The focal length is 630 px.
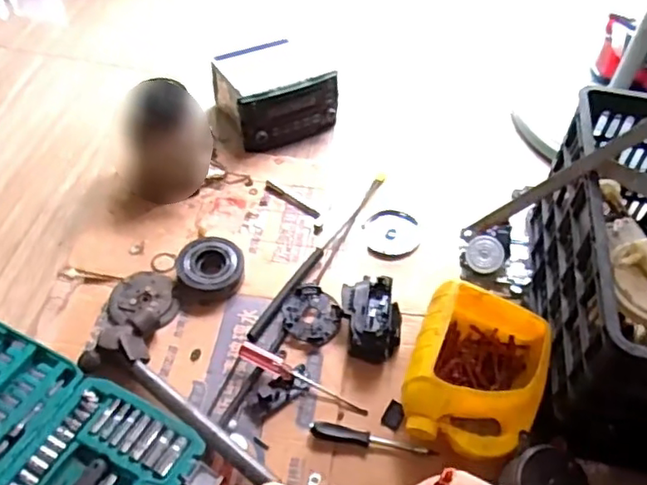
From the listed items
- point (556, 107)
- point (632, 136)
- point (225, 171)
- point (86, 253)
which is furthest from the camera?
point (556, 107)

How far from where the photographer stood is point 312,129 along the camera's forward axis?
1302 millimetres

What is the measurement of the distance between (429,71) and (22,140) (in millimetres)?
895

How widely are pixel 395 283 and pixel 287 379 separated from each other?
0.247 metres

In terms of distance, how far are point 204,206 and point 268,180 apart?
0.437 ft

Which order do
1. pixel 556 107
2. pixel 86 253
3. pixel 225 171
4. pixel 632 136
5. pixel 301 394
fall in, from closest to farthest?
pixel 632 136 < pixel 301 394 < pixel 86 253 < pixel 225 171 < pixel 556 107

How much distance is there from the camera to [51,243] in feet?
3.566

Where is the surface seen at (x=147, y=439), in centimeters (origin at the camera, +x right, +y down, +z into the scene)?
(-22.7, 25.5, 82.0)

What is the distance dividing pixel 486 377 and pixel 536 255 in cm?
28.2

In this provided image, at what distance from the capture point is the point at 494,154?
1.254m

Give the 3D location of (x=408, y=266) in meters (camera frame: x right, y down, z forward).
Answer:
(0.144, 0.040, 1.058)

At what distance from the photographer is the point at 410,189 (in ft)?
3.839

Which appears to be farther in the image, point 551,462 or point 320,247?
point 320,247

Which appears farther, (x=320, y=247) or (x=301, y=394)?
(x=320, y=247)

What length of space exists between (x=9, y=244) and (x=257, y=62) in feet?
1.938

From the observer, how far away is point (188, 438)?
2.688 feet

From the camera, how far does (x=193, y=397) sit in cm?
89.2

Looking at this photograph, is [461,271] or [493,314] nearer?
[493,314]

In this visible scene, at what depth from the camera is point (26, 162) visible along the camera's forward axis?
1230mm

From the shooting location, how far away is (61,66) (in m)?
1.465

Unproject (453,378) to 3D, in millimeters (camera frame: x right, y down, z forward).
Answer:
(186, 194, 886)

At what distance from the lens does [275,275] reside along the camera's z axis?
1042mm

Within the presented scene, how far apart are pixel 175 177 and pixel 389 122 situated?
0.489 metres
